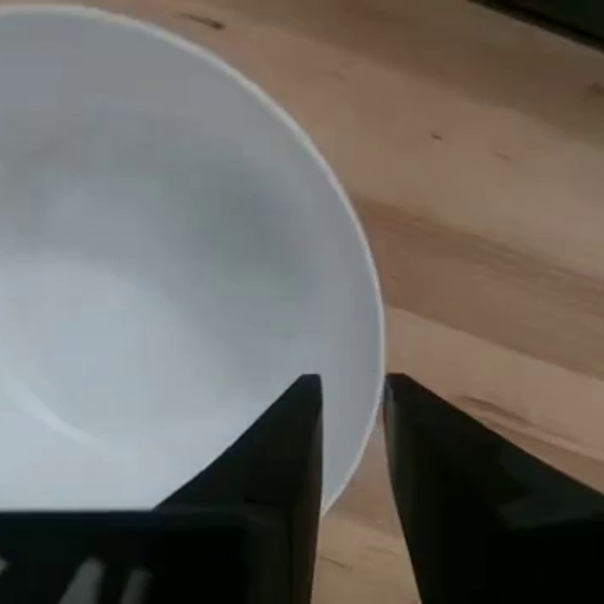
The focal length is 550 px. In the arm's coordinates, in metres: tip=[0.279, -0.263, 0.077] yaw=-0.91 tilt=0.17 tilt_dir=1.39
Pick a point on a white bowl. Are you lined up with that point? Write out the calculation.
White bowl: pixel (71, 259)
Going straight down, the gripper lands at: (365, 323)
Gap right in the picture ~ -0.104 m
Gap up in the picture ~ 0.015 m
Picture right, in the arm's axes = (cos(yaw), sin(yaw)) = (cos(-0.91), sin(-0.91)) = (0.614, -0.790)
Picture up, in the arm's axes = (-sin(yaw), cos(yaw)) = (0.790, 0.614)
Move = gap right * picture right + gap up * picture up = -0.104 * (0.614, -0.790) + 0.015 * (0.790, 0.614) = (-0.052, 0.091) m
Target = tip + move = (0.279, -0.263) + (-0.052, 0.091) = (0.227, -0.172) m
Distance to move = sqrt((-0.052)**2 + 0.091**2) = 0.105 m
Lined up (within 0.02 m)? 0.105 >= 0.02, so no
